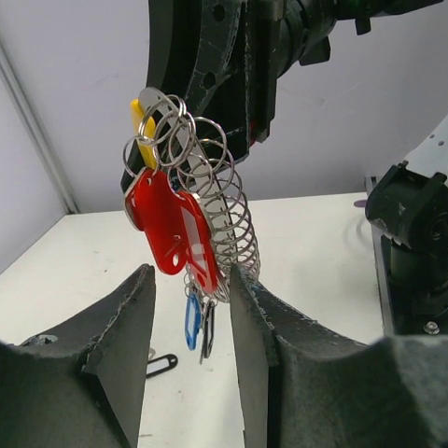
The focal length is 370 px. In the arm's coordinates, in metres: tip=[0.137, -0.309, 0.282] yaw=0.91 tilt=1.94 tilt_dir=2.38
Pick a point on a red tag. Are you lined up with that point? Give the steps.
Red tag: pixel (171, 218)
Spot straight below the gripper: below the image
Gap right in the image ≈ -0.004 m
Gap up in the image ≈ 0.011 m
Image right, in the arm's axes = (cos(yaw), sin(yaw)) = (cos(0.91), sin(0.91)) = (0.614, 0.790)
Image up, in the arm's axes = (-sin(yaw), cos(yaw)) = (-0.790, 0.614)
Move = gap right × image right + gap up × image up = -0.004 × (0.614, 0.790) + 0.011 × (-0.790, 0.614) = (-0.011, 0.004) m
Goal = tip + move = (0.137, -0.309) + (-0.011, 0.004) = (0.126, -0.305) m
Length of the move = √((-0.011)² + 0.004²) = 0.012 m
Lined up (within 0.02 m)? 0.012 < 0.02, so yes
